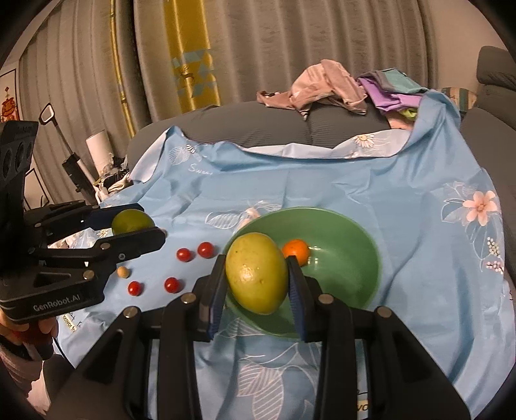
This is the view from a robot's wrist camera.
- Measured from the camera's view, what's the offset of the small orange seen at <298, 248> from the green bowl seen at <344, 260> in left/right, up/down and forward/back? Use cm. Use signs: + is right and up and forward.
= [-7.6, +2.1, +0.9]
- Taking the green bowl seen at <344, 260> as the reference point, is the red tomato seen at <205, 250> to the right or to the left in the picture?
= left
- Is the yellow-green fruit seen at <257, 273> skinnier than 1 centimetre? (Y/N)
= N
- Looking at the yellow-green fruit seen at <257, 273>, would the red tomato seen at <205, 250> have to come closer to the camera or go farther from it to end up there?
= closer
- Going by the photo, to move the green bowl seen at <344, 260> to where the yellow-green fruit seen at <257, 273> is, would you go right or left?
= left
